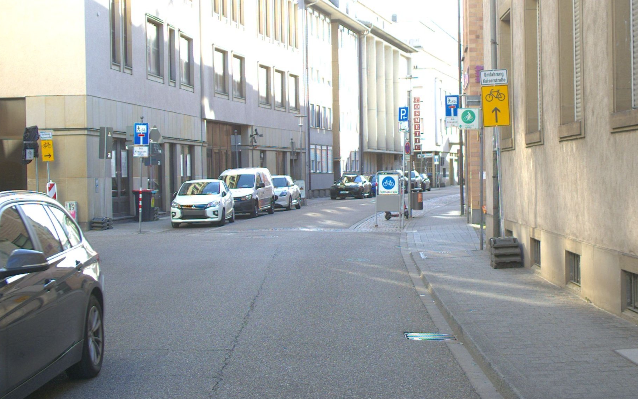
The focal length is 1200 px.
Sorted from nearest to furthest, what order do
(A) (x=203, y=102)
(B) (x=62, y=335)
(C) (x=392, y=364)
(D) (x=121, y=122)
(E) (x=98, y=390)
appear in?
1. (B) (x=62, y=335)
2. (E) (x=98, y=390)
3. (C) (x=392, y=364)
4. (D) (x=121, y=122)
5. (A) (x=203, y=102)

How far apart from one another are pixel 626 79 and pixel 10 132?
89.5ft

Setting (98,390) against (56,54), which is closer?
(98,390)

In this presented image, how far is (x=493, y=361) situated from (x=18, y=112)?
93.3 ft

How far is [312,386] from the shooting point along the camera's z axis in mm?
8866

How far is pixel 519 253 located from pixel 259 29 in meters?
41.4

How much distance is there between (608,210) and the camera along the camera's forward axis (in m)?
12.4

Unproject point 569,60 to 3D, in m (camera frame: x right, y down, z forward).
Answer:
(3.03, -1.67, 14.47)

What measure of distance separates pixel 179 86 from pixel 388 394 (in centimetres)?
3712

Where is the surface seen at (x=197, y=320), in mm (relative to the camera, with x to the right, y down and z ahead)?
(-1301, 1296, 12860)

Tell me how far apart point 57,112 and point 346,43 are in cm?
4527

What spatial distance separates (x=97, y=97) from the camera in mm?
35278

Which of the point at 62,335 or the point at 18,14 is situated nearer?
the point at 62,335

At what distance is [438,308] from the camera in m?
14.4

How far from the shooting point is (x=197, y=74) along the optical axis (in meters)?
48.9

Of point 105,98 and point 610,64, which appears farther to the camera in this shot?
point 105,98

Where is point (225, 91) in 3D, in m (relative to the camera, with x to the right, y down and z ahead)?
(-4.06, -4.66, 52.06)

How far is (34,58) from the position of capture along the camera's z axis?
35.3m

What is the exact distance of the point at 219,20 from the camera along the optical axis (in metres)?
51.3

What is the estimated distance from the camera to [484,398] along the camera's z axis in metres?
8.63

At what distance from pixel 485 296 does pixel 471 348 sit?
3.64 metres

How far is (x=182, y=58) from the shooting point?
45813 mm

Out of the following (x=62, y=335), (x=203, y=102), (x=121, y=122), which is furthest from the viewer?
(x=203, y=102)
